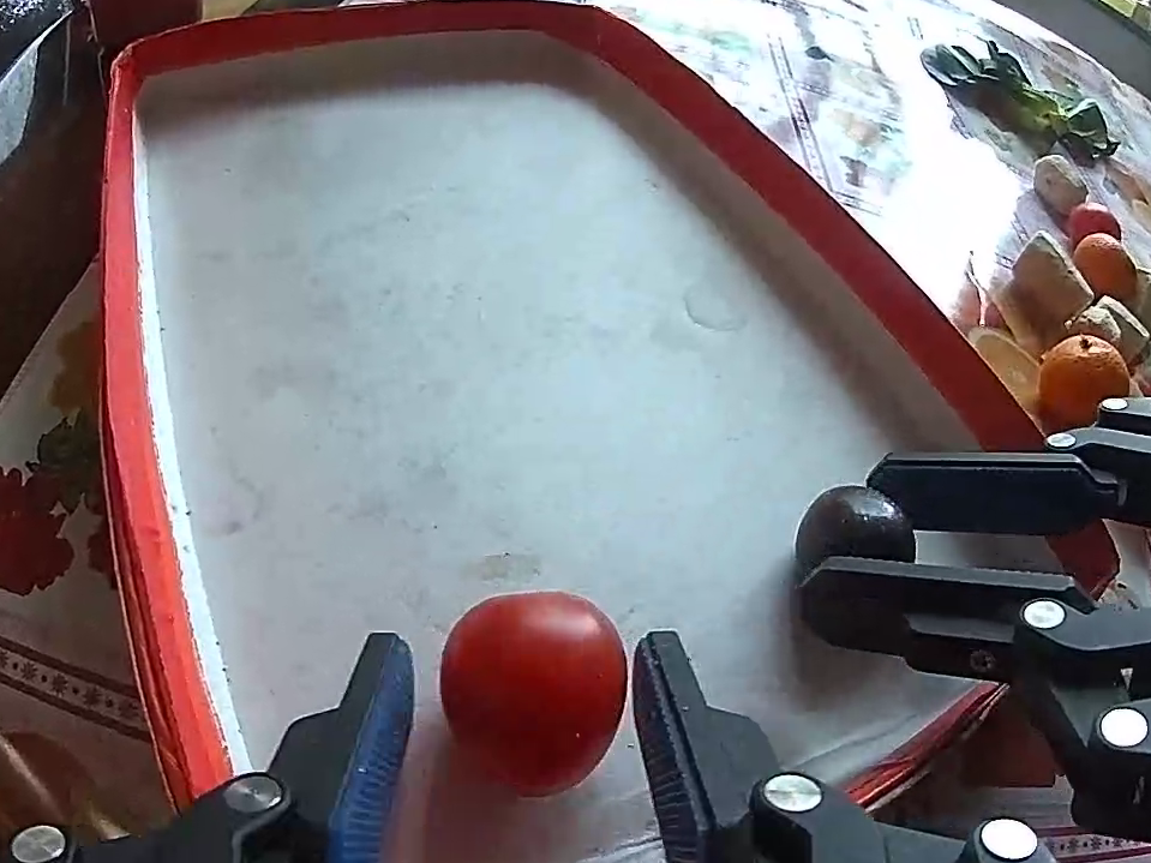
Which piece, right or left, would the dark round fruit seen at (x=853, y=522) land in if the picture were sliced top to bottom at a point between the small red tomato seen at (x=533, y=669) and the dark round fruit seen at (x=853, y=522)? right
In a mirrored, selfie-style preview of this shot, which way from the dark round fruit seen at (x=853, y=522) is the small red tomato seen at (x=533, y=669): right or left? right
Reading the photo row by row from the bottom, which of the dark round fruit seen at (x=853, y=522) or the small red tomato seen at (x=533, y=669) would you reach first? the small red tomato
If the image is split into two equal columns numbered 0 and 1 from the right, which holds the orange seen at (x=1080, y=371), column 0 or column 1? column 0
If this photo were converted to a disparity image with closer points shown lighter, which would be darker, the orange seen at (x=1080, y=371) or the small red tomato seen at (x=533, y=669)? the orange
